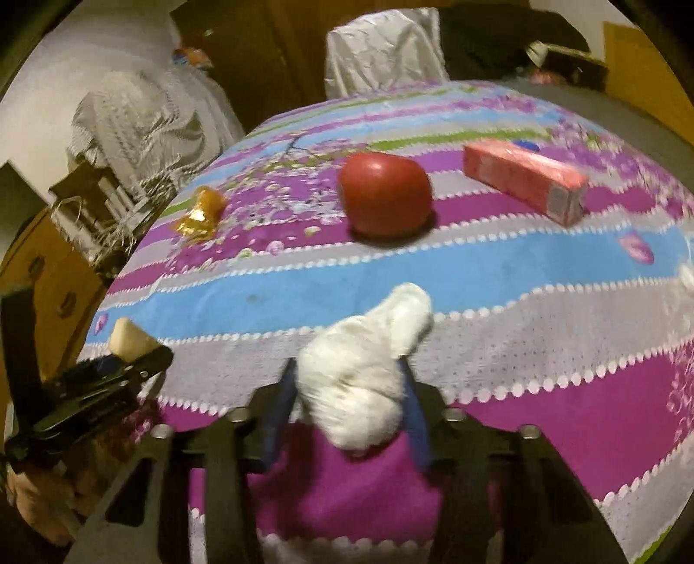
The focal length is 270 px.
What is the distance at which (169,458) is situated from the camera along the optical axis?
0.159 feet

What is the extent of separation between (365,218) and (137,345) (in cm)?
19.8

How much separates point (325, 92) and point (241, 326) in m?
1.870

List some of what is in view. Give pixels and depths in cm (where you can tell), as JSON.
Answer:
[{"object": "pink carton", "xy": [524, 179], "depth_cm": 18.1}, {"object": "wooden dresser", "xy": [47, 268]}, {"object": "sponge", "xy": [127, 340], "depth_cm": 14.8}, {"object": "red apple", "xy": [383, 193], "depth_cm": 16.9}, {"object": "white crumpled tissue wad", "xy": [365, 368], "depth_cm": 9.6}]

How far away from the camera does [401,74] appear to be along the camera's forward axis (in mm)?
982

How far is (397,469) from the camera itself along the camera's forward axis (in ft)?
0.282

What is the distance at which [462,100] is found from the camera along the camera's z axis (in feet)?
1.553

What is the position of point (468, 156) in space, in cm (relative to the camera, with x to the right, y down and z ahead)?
(12.7, -14.5, 22.8)

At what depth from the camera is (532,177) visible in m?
0.171

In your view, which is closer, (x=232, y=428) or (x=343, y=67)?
(x=232, y=428)

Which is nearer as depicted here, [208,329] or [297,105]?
[208,329]

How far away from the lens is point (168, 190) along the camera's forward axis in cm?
97.3

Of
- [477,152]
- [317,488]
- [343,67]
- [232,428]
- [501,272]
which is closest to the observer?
[232,428]

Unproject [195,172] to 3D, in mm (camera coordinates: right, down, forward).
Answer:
(-775, -633, 1100)

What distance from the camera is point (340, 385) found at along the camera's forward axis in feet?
0.306

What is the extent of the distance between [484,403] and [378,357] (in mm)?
53

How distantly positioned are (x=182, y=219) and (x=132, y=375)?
22.8 centimetres

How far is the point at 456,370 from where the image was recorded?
113mm
